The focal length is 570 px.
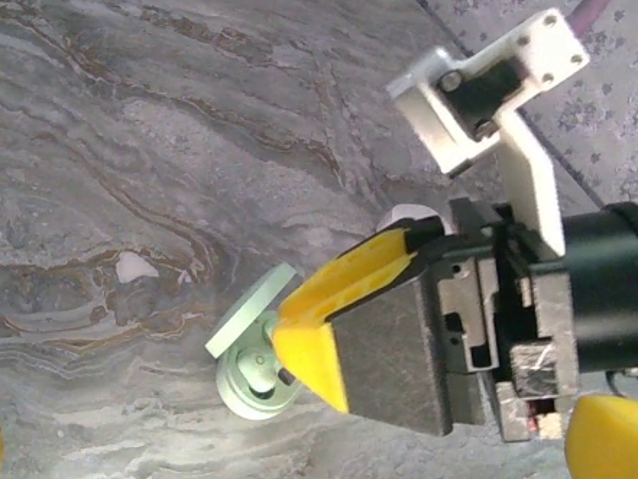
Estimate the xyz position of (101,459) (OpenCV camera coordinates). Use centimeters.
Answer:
(-8.6, 8.7, 22.1)

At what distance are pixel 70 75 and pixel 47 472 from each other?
0.234 metres

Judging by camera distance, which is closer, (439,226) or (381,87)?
(439,226)

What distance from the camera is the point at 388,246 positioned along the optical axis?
0.230 metres

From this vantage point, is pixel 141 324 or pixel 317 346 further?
pixel 141 324

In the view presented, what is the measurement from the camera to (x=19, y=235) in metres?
0.255

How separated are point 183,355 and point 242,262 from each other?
7.3 centimetres

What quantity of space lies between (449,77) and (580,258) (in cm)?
7.4

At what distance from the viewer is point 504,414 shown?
18.9cm

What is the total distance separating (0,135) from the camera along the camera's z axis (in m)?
0.282

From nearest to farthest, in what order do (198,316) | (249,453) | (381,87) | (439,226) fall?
(439,226)
(249,453)
(198,316)
(381,87)

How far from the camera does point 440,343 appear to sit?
0.638ft

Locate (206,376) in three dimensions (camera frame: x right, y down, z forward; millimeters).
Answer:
(-54, 65, 269)

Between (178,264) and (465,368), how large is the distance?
0.535 feet

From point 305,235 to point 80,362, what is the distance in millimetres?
171

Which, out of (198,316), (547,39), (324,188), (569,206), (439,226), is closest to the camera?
(547,39)

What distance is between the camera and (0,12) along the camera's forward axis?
1.098 ft

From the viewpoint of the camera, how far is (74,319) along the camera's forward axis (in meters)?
0.248

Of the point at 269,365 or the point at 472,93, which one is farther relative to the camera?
the point at 269,365

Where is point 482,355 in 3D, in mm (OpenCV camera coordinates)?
(54, 39, 197)

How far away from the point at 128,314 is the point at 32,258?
51mm

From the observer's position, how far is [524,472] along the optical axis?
351mm

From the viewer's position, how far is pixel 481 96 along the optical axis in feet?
0.593
